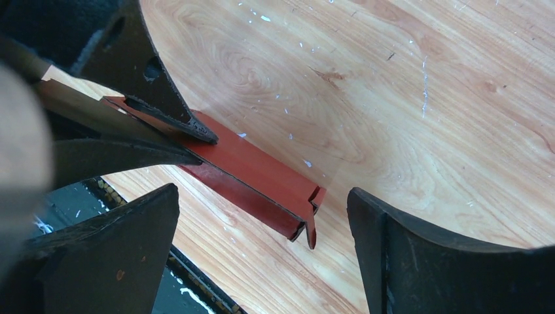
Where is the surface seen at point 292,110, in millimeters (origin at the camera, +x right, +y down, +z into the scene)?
(15, -37, 230)

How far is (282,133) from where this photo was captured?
232 millimetres

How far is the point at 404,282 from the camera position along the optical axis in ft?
0.265

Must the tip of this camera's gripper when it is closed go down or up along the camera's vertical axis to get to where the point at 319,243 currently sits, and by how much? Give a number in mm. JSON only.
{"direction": "down", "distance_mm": 54}

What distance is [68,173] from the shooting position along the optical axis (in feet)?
0.258

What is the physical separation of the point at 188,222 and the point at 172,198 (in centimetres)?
13.0

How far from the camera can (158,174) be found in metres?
0.261

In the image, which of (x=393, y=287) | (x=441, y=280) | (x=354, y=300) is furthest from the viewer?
(x=354, y=300)

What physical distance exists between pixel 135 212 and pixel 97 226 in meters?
0.015

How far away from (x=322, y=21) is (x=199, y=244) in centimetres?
21.8

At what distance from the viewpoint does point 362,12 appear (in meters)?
0.215

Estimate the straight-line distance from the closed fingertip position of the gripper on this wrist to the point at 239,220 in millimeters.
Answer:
105

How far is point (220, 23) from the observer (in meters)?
0.241

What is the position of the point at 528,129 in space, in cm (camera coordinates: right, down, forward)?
(17.6, -1.8, 19.3)

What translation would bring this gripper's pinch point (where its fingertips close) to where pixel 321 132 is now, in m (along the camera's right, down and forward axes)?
(0.043, -0.036, 0.076)

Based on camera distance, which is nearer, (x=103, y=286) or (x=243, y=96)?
(x=103, y=286)

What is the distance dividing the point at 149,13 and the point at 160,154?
20.4 centimetres

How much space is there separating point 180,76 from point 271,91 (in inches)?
3.38

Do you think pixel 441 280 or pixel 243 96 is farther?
pixel 243 96

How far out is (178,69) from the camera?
25.2 centimetres

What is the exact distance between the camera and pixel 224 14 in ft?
0.788

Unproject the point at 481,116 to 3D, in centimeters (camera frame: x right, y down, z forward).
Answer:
(14.8, -2.8, 19.9)

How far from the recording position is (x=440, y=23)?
0.665 feet

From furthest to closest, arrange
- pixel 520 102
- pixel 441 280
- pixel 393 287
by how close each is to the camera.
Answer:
1. pixel 520 102
2. pixel 393 287
3. pixel 441 280

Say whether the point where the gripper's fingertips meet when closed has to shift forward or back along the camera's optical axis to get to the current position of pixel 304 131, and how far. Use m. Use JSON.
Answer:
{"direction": "forward", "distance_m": 0.079}

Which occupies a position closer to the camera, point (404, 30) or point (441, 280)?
point (441, 280)

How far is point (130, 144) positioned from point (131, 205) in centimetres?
2.6
